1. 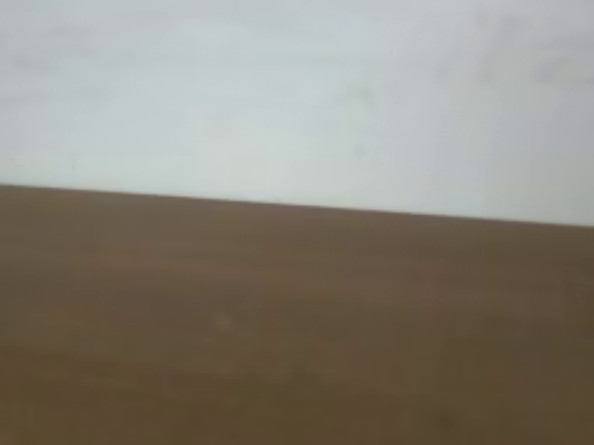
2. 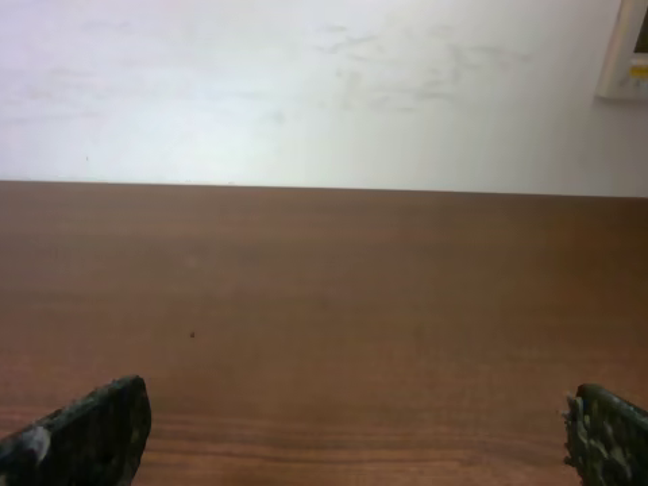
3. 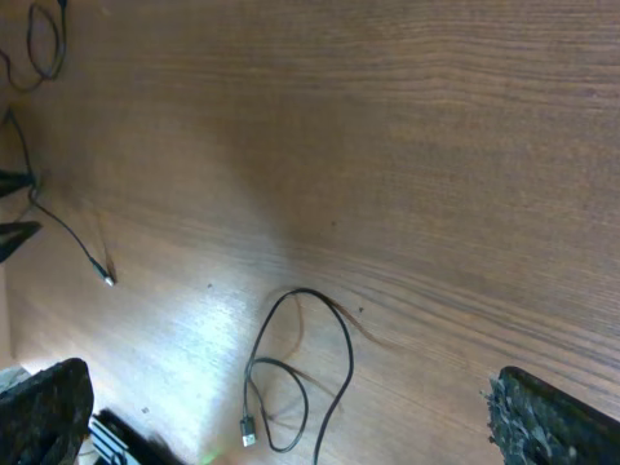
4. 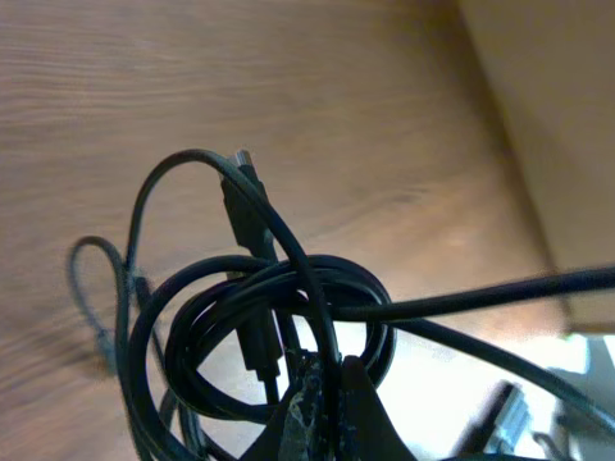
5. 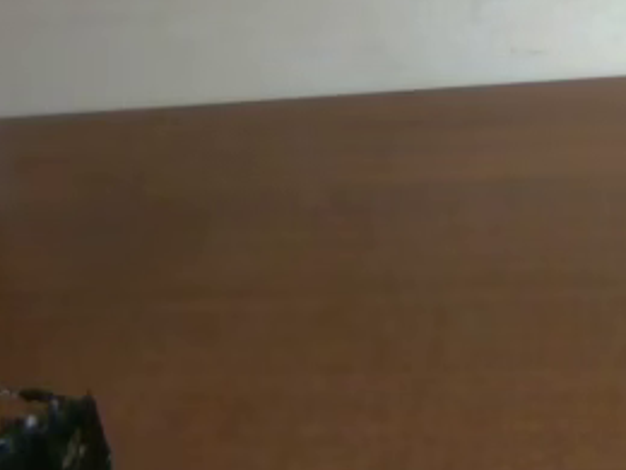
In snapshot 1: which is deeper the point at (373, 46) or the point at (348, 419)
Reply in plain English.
The point at (373, 46) lies farther out.

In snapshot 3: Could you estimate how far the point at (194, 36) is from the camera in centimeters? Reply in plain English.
The depth is 42.7cm.

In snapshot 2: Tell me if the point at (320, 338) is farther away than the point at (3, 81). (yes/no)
No.

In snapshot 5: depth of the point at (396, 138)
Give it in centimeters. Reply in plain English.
It's about 56.3cm away.

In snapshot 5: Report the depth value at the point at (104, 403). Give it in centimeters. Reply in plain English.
39.8cm or so.

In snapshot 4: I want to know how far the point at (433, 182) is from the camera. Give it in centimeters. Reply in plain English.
It's about 59.8cm away.

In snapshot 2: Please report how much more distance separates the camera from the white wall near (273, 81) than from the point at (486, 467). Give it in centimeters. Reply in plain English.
That's about 30.6cm.

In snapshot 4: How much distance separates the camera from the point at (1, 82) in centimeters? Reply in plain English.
Somewhere near 29.1cm.

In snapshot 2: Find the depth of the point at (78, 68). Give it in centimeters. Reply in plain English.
It's about 57.1cm away.

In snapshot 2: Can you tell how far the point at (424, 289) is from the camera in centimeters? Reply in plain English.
Maybe 41.5cm.

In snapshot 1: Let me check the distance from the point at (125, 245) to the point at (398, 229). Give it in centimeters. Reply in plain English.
Roughly 21.8cm in a straight line.

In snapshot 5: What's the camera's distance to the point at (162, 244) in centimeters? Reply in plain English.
50.9cm or so.

